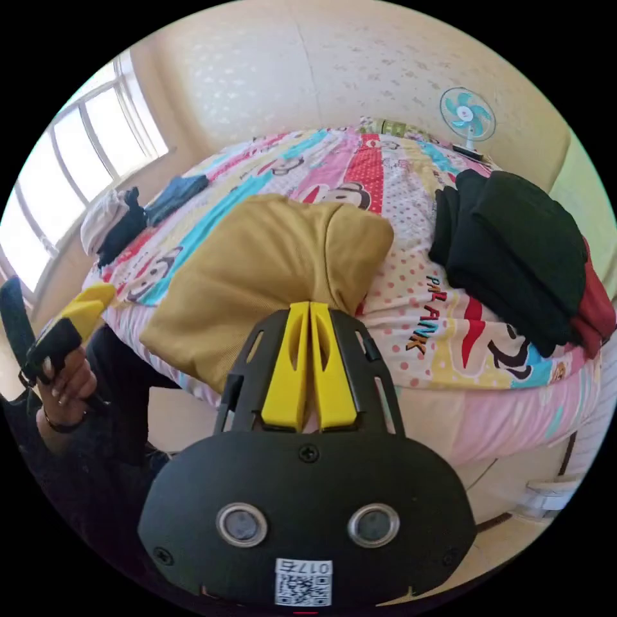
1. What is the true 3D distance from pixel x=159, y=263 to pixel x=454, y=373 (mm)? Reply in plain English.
The straight-line distance between pixel x=159, y=263 and pixel x=454, y=373 is 527 millimetres.
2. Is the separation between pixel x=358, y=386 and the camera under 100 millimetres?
Yes.
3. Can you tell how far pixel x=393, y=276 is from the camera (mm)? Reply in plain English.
Pixel x=393, y=276 sits 201 millimetres from the camera.
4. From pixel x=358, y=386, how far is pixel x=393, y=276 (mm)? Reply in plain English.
A string stretched from pixel x=358, y=386 to pixel x=393, y=276 would measure 173 millimetres.
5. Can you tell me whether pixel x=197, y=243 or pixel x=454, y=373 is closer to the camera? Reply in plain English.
Between pixel x=197, y=243 and pixel x=454, y=373, the lens is nearest to pixel x=454, y=373.
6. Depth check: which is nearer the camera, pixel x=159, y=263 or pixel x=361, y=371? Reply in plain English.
In the depth comparison of pixel x=159, y=263 and pixel x=361, y=371, the closer one is pixel x=361, y=371.
